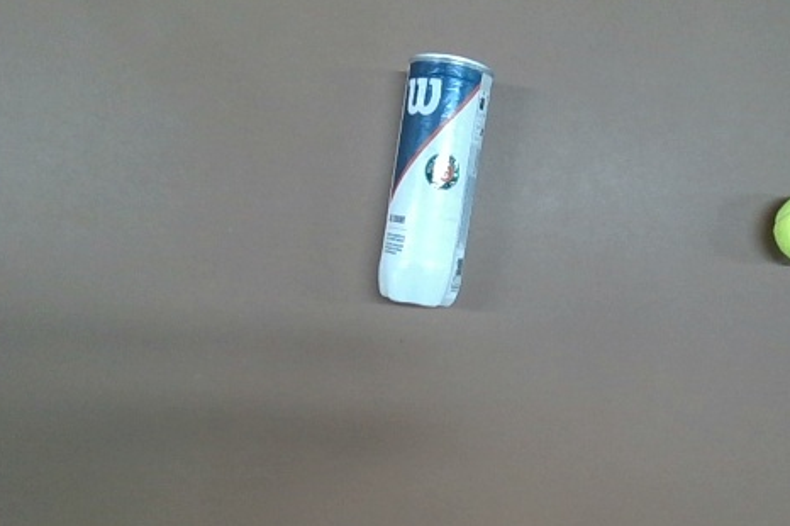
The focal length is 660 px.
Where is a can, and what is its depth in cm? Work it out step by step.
Position in the image: (448, 87)
Edges: (415, 304), (453, 56)
Size in the image = sqrt((453 - 415)^2 + (304 - 56)^2) = 251 px
Physical size ≈ 20.9 cm
Depth = focal length * physical size / size in the image = 660 * 20.9 / 251 = 55.0 cm
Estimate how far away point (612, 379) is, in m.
0.650
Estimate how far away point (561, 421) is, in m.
0.655
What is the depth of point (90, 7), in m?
0.590
